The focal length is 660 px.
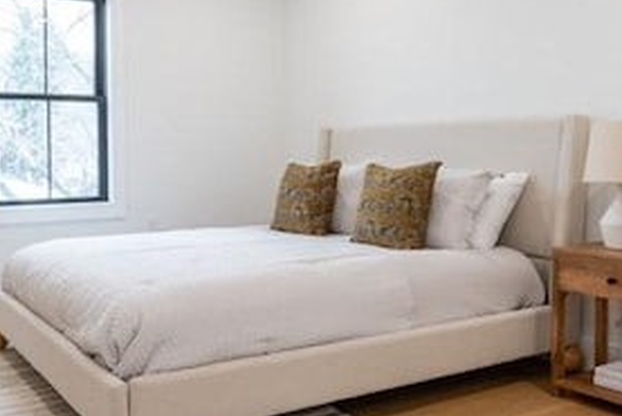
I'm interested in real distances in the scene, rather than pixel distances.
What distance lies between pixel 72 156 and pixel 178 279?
2.28 meters

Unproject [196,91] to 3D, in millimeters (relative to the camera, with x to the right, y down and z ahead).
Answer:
(-836, -843, 4598)

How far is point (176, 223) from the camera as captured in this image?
456cm

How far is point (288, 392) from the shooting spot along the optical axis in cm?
238

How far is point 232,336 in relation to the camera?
2.25m

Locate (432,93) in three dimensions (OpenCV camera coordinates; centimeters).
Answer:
(67, -69, 404)

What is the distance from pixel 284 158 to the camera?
5156mm

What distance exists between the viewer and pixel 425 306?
2840mm

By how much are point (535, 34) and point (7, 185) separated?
313 centimetres

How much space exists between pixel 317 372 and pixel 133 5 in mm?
2888

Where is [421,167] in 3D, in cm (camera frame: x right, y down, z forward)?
(50, -21, 337)

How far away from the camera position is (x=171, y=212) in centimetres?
453

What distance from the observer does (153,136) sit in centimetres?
439

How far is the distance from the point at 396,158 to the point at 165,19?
184cm

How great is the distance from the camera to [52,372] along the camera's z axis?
7.77 ft

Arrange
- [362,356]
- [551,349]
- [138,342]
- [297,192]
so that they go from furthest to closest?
[297,192], [551,349], [362,356], [138,342]

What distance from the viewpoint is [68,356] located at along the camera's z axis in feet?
7.31

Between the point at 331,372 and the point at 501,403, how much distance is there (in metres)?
0.85

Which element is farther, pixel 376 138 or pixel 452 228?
pixel 376 138

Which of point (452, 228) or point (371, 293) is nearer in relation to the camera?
point (371, 293)

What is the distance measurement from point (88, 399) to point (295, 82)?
337 cm

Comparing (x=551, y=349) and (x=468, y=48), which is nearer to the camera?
(x=551, y=349)

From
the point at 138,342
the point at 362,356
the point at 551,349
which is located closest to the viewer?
the point at 138,342
